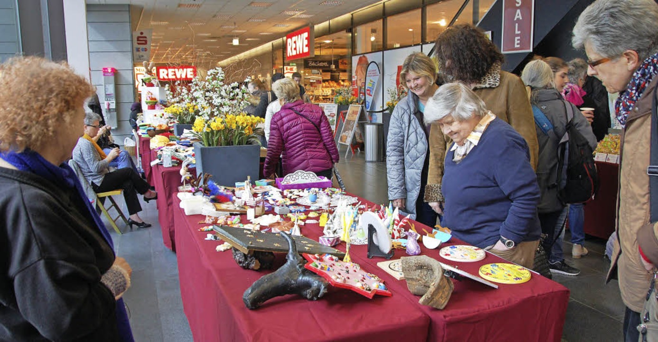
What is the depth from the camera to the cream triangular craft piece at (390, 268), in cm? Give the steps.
Opposite edges: (376, 264), (401, 264)
Physical size across the view: about 8.3 cm
Size in pixels = 401 - 376 = 25 px
Focal length: about 470 px
Depth = focal length * physical size / size in pixels = 470 * 8.3 / 25 = 156.0 cm
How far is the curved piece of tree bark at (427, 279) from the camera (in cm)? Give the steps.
Opposite edges: (407, 256), (443, 309)
Physical size across the view: about 18.0 cm
Size in pixels = sqrt((443 - 407)^2 + (309 - 256)^2) = 64 px
Depth = focal length * physical size / size in pixels = 470 * 18.0 / 64 = 132.2 cm
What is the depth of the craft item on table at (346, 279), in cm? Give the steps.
Opposite edges: (304, 265), (391, 294)
Physical size across the view: about 26.2 cm
Size in pixels = sqrt((391 - 304)^2 + (294 - 265)^2) = 92 px
Depth = focal length * physical size / size in pixels = 470 * 26.2 / 92 = 133.8 cm
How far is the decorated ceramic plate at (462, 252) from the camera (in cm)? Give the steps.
Opposite edges: (438, 252), (485, 254)
Physical size across the view: about 16.8 cm
Size in pixels = sqrt((485 - 438)^2 + (254 - 252)^2) = 47 px
Depth = focal length * physical size / size in pixels = 470 * 16.8 / 47 = 168.0 cm
